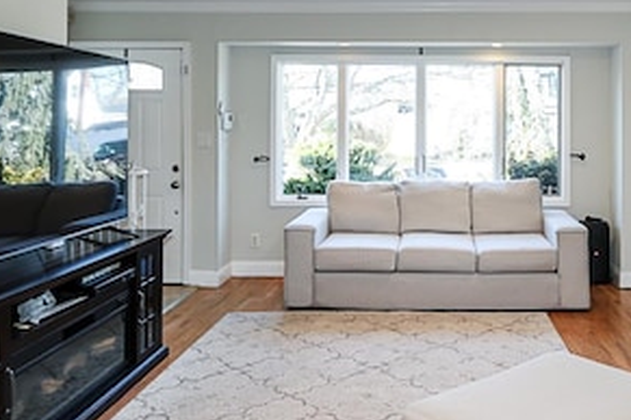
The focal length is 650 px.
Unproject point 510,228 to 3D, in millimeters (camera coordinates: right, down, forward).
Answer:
(1577, 152, 5036)

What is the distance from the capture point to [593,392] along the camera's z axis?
6.39ft

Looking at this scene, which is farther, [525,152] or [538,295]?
[525,152]

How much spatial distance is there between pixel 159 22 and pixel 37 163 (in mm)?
2845

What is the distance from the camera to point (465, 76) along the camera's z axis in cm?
555

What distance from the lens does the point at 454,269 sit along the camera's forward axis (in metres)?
4.57

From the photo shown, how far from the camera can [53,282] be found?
9.37 ft

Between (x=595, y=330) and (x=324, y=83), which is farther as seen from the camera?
(x=324, y=83)

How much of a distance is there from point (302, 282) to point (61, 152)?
2.02m

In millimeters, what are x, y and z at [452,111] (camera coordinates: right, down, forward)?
(1224, -878, 5612)

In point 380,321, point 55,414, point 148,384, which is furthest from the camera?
point 380,321

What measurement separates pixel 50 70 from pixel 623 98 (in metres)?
3.95

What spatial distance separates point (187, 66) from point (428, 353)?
314 centimetres

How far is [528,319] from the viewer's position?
4.31 m

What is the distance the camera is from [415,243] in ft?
15.6

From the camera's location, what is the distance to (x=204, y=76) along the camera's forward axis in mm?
5513

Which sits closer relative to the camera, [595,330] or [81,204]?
[81,204]

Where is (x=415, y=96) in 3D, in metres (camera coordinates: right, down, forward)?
(0.90, -1.01, 5.65)

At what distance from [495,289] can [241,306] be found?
185cm

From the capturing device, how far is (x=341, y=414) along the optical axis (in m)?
3.05

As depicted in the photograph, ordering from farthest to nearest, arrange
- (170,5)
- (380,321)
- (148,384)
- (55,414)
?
(170,5)
(380,321)
(148,384)
(55,414)

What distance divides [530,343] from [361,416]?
1.38 metres

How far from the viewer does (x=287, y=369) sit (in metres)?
3.67
